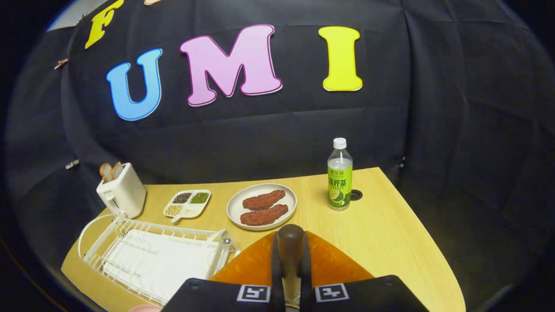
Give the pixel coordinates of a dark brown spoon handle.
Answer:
[290,239]

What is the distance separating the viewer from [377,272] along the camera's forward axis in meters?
0.274

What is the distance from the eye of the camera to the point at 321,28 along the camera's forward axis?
21.21 inches

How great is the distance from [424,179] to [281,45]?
2.819 feet

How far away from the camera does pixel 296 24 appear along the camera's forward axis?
0.532m

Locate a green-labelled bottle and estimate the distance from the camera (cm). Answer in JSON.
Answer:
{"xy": [340, 174], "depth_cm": 42.0}

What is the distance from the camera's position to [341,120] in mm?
688

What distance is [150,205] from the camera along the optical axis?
61.0cm

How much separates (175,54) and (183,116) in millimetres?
277

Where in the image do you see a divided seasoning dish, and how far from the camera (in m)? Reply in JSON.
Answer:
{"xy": [187, 203], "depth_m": 0.576}

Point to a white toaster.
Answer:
[121,190]

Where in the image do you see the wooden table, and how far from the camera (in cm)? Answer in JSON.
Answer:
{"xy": [389, 236], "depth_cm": 34.8}

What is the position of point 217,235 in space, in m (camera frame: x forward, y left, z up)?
(0.356, 0.125, -0.183)

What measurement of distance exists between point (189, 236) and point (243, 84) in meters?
0.562

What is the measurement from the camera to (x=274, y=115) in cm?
67.1

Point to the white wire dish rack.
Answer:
(156,254)

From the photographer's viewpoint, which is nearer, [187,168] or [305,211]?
[305,211]

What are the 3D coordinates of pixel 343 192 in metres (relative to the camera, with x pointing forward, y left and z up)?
(0.443, -0.157, -0.101)

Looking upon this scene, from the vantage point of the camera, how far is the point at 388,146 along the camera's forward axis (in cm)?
75.8

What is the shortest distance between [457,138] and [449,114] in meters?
0.109

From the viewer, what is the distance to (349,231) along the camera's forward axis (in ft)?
1.309

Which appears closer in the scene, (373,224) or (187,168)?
(373,224)
